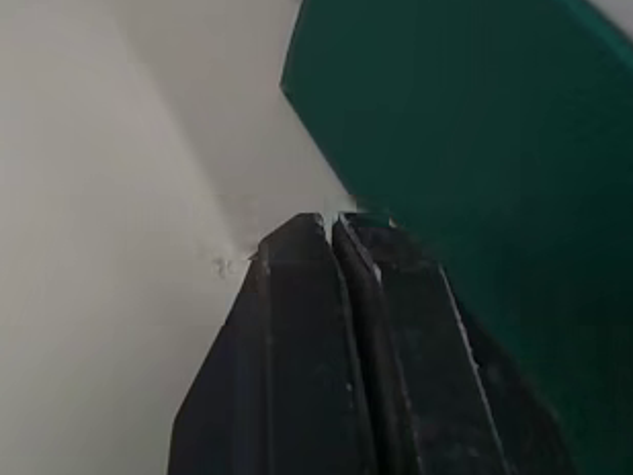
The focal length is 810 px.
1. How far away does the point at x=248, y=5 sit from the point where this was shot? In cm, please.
18
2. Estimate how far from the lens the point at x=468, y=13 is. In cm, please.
11
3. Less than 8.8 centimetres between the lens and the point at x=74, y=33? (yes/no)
no
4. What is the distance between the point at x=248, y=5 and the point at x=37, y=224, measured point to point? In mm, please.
79
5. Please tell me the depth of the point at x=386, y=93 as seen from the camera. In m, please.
0.13
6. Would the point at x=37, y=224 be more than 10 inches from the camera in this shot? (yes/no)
no
